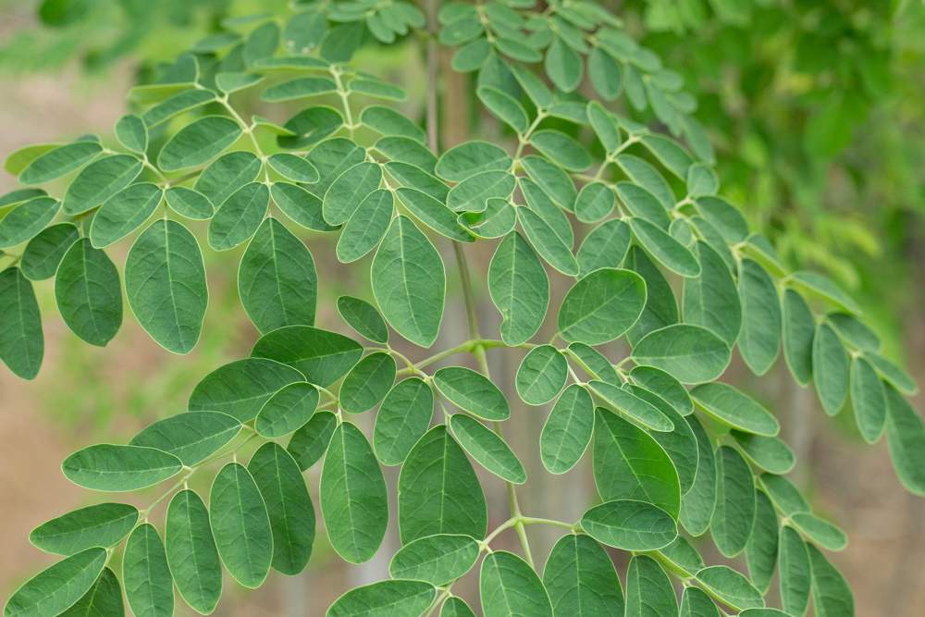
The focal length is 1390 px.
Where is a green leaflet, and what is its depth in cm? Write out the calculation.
Pixel: (352, 496)
Edge pixels: (345, 422), (360, 562)
Size in the image = √((360 − 345)² + (562 − 422)²) = 141 px
True size ≈ 2.5 cm
Distance from the camera = focal length × true size / size in the image = 1390 × 2.5 / 141 = 24.6 cm
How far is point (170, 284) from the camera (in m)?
0.253
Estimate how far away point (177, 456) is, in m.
0.245
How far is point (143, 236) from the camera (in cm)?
25.4
